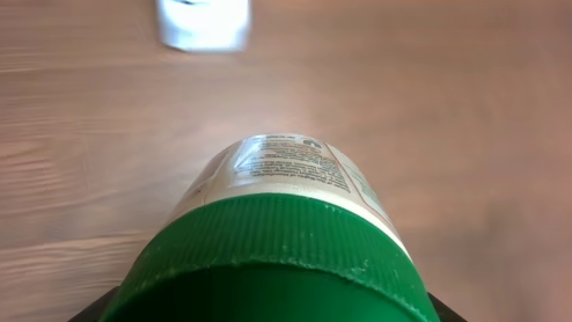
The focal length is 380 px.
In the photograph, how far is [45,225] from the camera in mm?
414

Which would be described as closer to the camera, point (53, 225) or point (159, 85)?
point (53, 225)

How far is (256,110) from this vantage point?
0.511m

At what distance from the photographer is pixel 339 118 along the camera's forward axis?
0.543 m

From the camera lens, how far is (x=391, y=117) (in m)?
0.566

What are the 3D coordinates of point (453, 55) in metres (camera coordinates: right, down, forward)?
(0.267, -0.169, 0.620)

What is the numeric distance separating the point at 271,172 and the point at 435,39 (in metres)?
0.618

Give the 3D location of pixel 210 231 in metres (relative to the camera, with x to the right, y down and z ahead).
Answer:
(-0.013, 0.012, 0.061)

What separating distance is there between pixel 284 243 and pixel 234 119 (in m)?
0.453

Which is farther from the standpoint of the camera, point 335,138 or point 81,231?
point 335,138

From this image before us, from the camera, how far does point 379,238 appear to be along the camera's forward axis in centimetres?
6.8

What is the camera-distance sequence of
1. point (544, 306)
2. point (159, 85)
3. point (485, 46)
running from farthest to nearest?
point (485, 46)
point (544, 306)
point (159, 85)

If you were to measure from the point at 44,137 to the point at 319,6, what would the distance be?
41.3cm

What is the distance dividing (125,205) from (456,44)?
558 millimetres

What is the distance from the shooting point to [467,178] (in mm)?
582

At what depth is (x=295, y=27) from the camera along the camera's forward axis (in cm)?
55.2

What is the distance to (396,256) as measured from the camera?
6.7cm

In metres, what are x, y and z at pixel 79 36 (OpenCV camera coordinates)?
(-0.261, -0.157, 0.466)

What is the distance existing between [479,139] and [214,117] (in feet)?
1.350

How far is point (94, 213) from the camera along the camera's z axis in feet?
1.411

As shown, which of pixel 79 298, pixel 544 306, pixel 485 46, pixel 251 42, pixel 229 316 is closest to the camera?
pixel 229 316

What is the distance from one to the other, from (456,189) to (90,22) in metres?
0.559

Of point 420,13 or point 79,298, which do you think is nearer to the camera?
point 79,298
